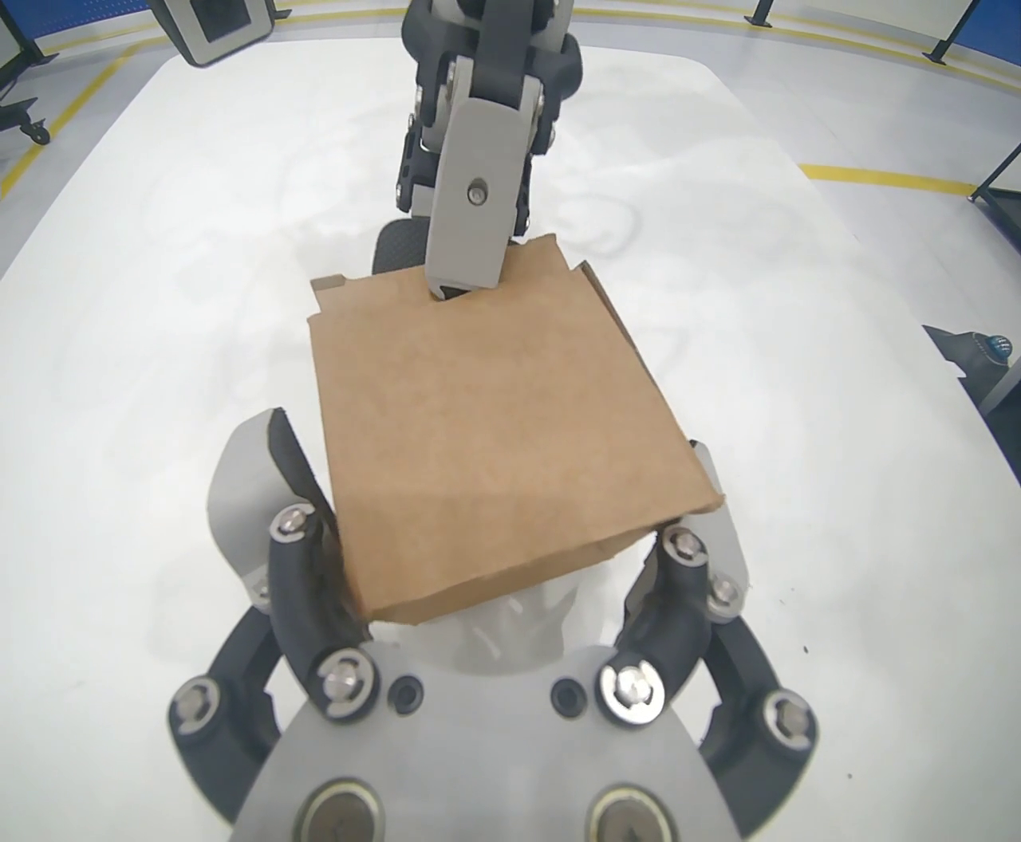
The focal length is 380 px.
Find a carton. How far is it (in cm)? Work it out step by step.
Pixel: (486, 430)
Opposite edges: (328, 464), (644, 366)
Size in pixels = sqrt((644 - 328)**2 + (464 - 366)**2) = 331 px
True size ~ 7.9 cm
Depth = focal length * true size / size in pixels = 380 * 7.9 / 331 = 9.1 cm
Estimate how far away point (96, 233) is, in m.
0.229
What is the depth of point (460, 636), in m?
0.139
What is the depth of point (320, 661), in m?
0.063
